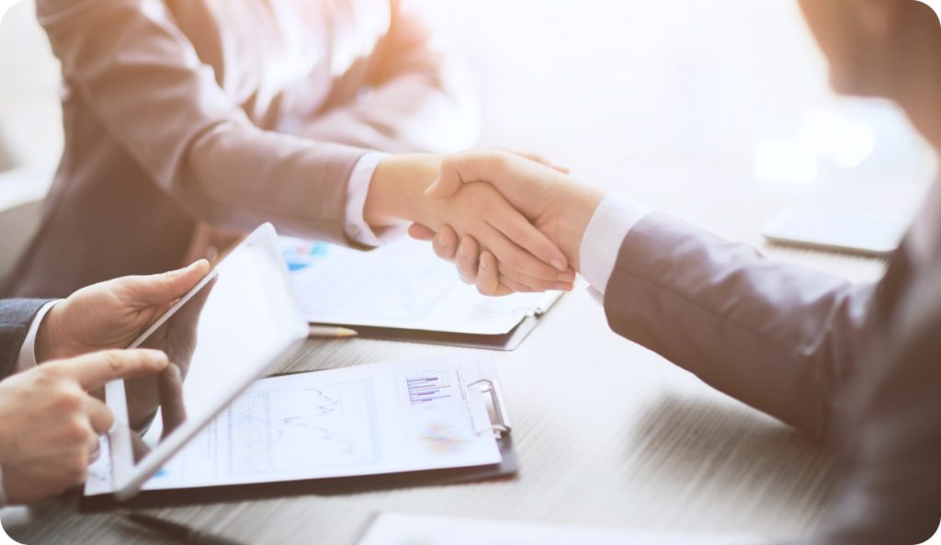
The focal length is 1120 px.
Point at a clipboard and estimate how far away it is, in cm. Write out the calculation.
Location: (334, 484)
Edge pixels: (82, 511), (511, 443)
Size in pixels = sqrt((511 - 82)^2 + (511 - 443)^2) = 434 px
Real size: about 29.6 cm
Distance from the camera = focal length * real size / size in pixels = 1120 * 29.6 / 434 = 76.4 cm
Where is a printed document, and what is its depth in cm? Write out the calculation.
Location: (336, 426)
Edge pixels: (90, 471), (482, 401)
Size in pixels = sqrt((482 - 90)^2 + (471 - 401)^2) = 398 px
Real size: about 28.7 cm
Distance from the camera = focal length * real size / size in pixels = 1120 * 28.7 / 398 = 80.8 cm
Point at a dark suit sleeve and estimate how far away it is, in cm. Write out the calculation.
Location: (741, 319)
Edge pixels: (617, 263), (852, 372)
Size in pixels = sqrt((852 - 617)^2 + (372 - 263)^2) = 259 px
Real size: about 18.3 cm
Distance from the camera = focal length * real size / size in pixels = 1120 * 18.3 / 259 = 79.1 cm
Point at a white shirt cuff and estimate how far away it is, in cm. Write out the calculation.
Location: (606, 239)
Edge pixels: (591, 289), (623, 198)
Size in pixels = sqrt((623 - 591)^2 + (289 - 198)^2) = 96 px
Real size: about 7.6 cm
Distance from the camera = focal length * real size / size in pixels = 1120 * 7.6 / 96 = 88.7 cm
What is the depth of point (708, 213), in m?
1.13
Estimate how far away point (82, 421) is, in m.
0.74
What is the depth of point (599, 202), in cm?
90.6
